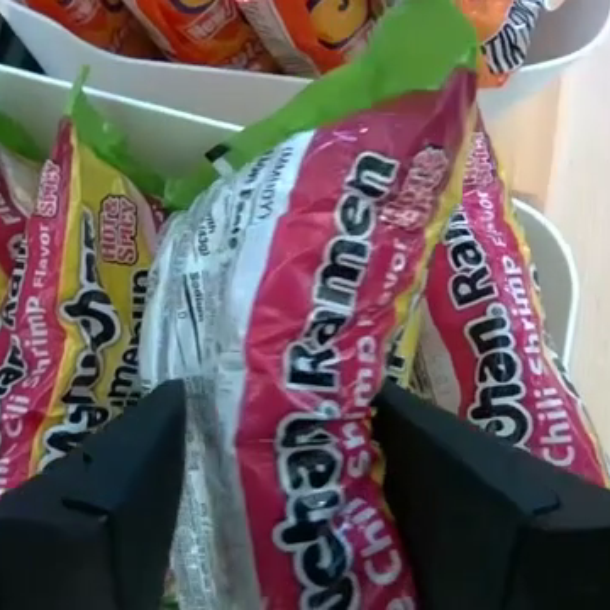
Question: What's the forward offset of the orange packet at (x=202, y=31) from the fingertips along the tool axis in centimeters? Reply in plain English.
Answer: 9.7 cm more.

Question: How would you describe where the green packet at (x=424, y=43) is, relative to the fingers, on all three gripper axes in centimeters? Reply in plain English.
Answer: Roughly 2.3 cm to the right, 6.6 cm up and 0.4 cm forward.

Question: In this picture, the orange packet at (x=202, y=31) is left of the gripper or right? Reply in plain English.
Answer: Hmm, left.

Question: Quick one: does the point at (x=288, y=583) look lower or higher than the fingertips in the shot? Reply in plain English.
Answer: In the shot, the point at (x=288, y=583) appears lower than the fingertips.

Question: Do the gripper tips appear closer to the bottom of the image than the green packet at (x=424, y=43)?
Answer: Yes.

